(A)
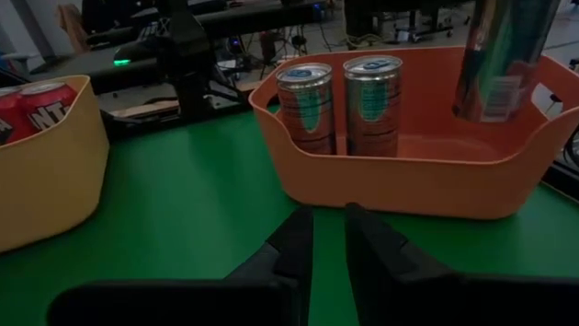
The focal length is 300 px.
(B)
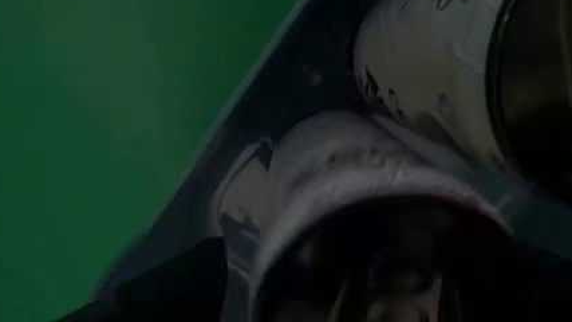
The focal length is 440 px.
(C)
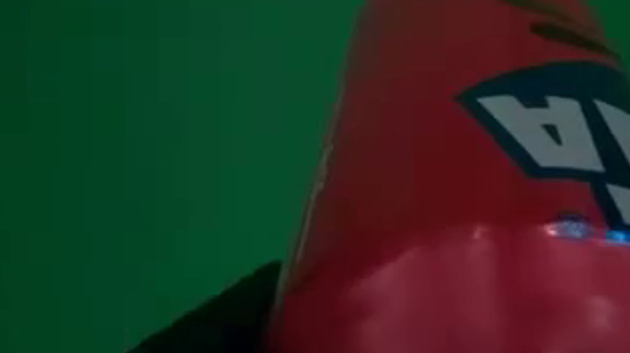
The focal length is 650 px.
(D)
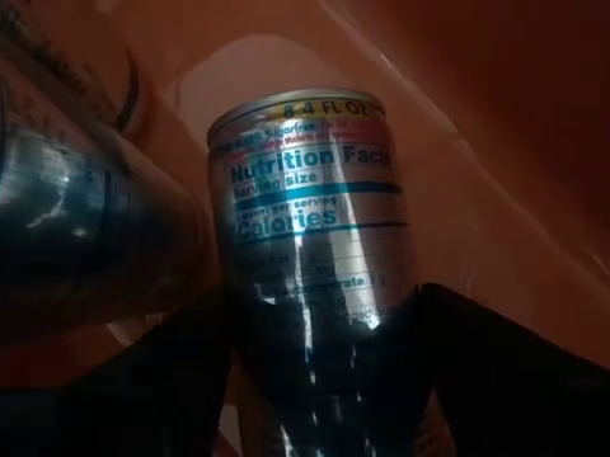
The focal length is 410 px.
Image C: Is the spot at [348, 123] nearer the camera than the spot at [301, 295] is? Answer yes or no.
no
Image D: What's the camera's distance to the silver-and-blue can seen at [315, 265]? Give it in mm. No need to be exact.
87
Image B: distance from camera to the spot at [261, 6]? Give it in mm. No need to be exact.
220
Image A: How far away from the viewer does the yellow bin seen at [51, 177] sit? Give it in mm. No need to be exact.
302
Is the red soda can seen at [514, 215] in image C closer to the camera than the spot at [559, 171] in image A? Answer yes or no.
yes
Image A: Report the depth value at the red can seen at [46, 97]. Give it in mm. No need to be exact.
389
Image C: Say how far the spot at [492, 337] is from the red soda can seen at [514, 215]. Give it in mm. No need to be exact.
13
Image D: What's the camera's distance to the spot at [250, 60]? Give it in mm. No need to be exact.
144
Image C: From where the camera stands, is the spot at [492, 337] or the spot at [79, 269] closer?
spot at [492, 337]
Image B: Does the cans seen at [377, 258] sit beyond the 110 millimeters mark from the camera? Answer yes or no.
no
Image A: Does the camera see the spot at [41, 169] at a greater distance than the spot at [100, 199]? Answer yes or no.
no
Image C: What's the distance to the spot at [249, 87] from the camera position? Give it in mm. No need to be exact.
272
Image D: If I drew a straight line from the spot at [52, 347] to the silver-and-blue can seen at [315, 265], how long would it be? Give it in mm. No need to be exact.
103
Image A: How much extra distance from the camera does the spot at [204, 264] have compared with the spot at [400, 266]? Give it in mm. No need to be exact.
217
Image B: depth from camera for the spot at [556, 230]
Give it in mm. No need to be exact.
220
